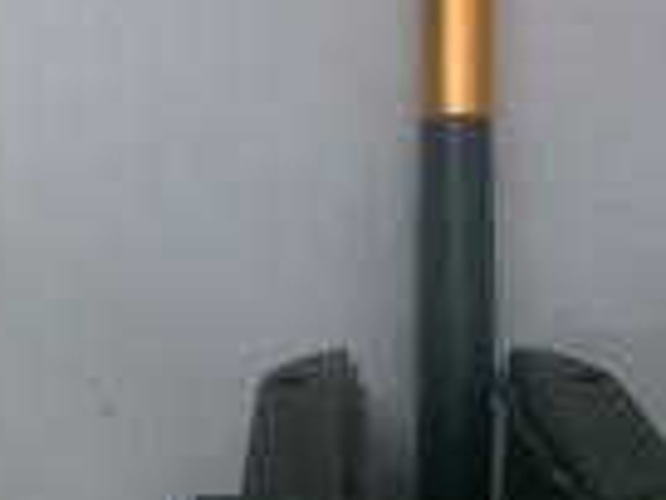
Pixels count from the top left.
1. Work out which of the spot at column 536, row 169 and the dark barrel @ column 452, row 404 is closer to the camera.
dark barrel @ column 452, row 404
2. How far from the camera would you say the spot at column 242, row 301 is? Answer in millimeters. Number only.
113
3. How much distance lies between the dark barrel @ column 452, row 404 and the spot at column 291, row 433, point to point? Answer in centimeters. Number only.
1.8
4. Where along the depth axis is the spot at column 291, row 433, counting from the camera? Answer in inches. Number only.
3.2
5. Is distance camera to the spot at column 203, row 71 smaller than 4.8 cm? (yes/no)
no
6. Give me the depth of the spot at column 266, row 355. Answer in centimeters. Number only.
11.3
